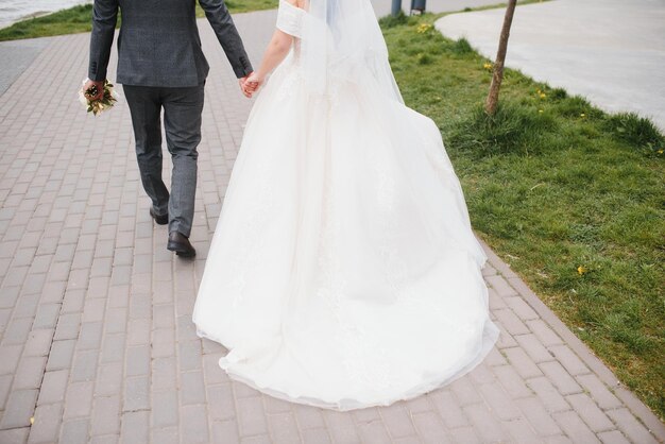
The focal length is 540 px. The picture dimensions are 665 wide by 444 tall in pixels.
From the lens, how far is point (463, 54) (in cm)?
859

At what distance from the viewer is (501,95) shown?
6949mm

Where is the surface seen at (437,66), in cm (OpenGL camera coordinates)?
(158, 236, -825)

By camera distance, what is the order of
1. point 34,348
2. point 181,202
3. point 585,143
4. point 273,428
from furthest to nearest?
point 585,143, point 181,202, point 34,348, point 273,428

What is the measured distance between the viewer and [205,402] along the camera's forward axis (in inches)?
109

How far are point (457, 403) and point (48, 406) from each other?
81.0 inches

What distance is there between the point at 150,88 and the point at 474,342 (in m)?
2.59

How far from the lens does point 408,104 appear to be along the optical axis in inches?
273

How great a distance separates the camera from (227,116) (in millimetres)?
6816

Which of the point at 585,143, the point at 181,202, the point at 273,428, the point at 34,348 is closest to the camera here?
the point at 273,428

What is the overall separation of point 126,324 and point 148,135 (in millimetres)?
1382

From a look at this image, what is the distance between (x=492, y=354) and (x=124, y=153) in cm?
435

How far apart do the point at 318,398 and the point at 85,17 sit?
13.0 metres

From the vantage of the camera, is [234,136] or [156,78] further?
[234,136]

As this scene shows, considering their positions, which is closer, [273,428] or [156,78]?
[273,428]

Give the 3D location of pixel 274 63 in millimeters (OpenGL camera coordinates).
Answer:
(-344, 943, -3234)

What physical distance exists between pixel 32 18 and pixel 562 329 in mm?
14524

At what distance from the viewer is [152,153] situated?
13.1 ft

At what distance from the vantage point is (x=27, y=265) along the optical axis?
385 cm

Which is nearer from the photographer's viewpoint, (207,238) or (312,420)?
(312,420)

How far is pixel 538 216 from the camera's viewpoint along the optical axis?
4.47 metres

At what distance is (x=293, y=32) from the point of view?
9.99 feet

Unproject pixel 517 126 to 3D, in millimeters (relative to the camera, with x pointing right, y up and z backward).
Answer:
(1918, 984, -5637)
